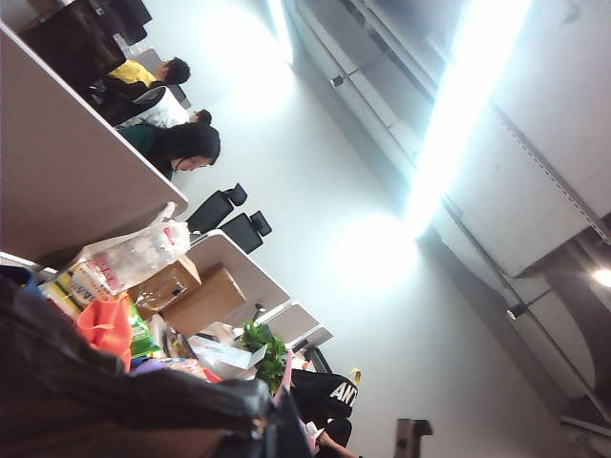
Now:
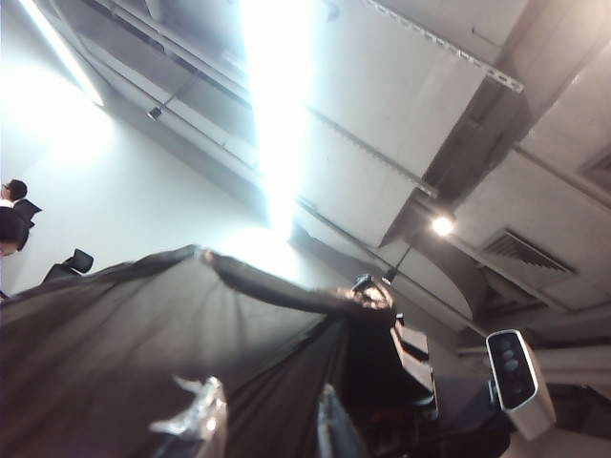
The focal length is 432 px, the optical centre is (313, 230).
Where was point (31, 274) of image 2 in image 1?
[193, 193]
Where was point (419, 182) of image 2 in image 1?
[596, 222]
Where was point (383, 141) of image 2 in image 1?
[570, 166]
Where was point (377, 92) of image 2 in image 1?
[587, 111]
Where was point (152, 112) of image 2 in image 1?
[335, 79]
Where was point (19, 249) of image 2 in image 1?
[208, 165]
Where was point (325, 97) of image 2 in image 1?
[521, 103]
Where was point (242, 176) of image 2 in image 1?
[395, 163]
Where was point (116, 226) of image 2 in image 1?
[270, 175]
